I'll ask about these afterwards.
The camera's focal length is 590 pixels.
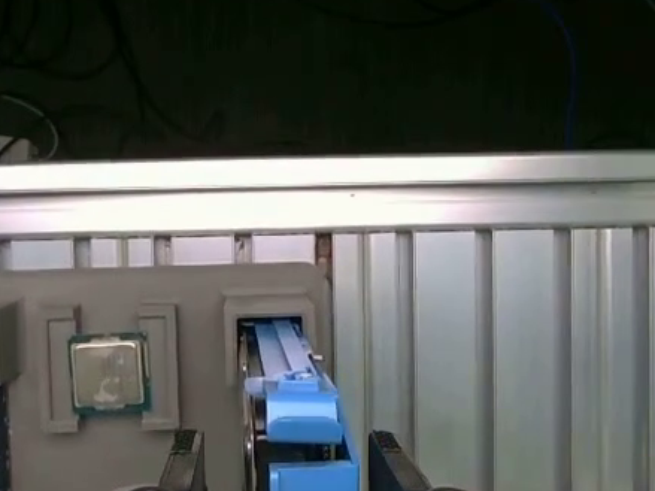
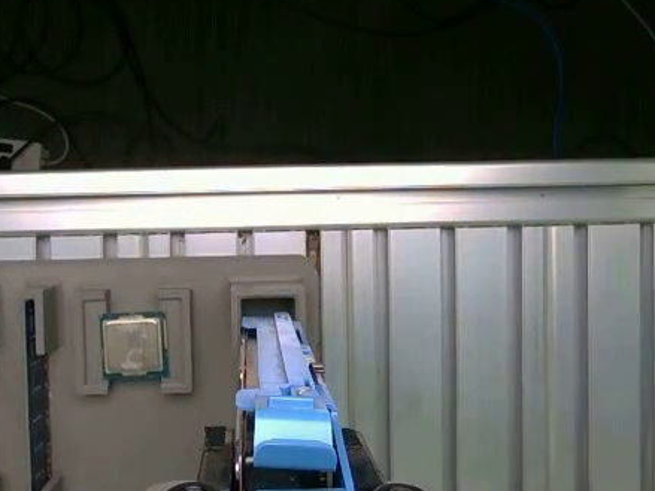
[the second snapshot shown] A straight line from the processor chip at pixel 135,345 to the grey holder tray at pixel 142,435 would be 5.5 cm long.
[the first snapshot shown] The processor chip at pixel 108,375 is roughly 3.4 cm across.
